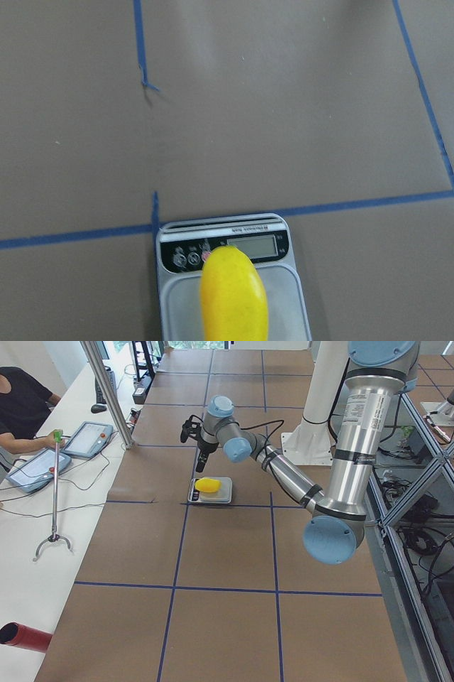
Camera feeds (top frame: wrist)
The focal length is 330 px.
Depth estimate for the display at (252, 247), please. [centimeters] Around 36.2 cm.
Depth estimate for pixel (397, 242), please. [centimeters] Around 41.2 cm.
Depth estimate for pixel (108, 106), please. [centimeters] Around 40.0 cm.
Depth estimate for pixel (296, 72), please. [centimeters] Around 45.8 cm.
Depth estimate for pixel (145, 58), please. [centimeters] Around 42.6 cm.
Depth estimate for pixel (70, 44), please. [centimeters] Around 41.4 cm.
